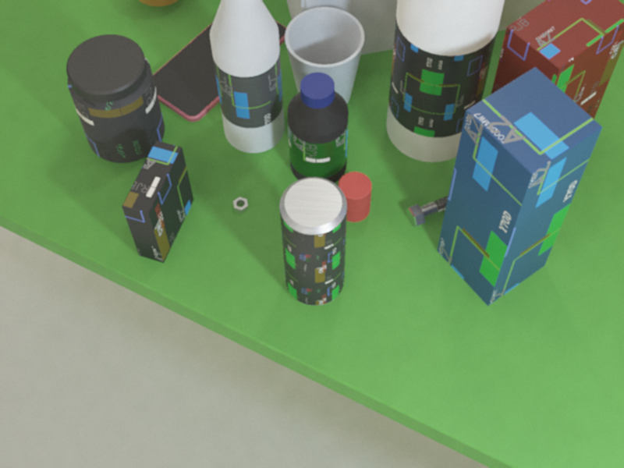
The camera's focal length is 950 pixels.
<question>quick q: the can @ [313, 239] under 180 centimetres from the cam? Return a boolean.</question>
<answer>True</answer>
<question>Work out how far the bottle @ [317, 129] is from the camera's viewpoint. A rough figure will do. Don't use digits.</question>
<answer>Eighty-four centimetres.</answer>
<question>Could you estimate how far the box @ [514, 182] is from the camera? A rough figure will do. Don't use digits.</question>
<answer>Sixty-nine centimetres.</answer>
<question>I'd like the distance from the camera to the bolt @ [425, 210]. A rough figure will do. Don't use digits.</question>
<answer>Eighty-eight centimetres.</answer>
<question>Is point [535, 83] nearer to the point the photo was taken from than point [356, 164]? Return a boolean.</question>
<answer>True</answer>
<question>How far into the scene is point [581, 187], counting from the camera? A rough figure will do. Don't use digits.</question>
<answer>Ninety centimetres.</answer>
<question>Is distance camera to point [335, 26] smaller than 60 centimetres? Return a boolean.</question>
<answer>False</answer>
<question>What depth does the camera see point [160, 132] at? A rough figure will do. Don't use digits.</question>
<answer>Ninety-two centimetres.</answer>
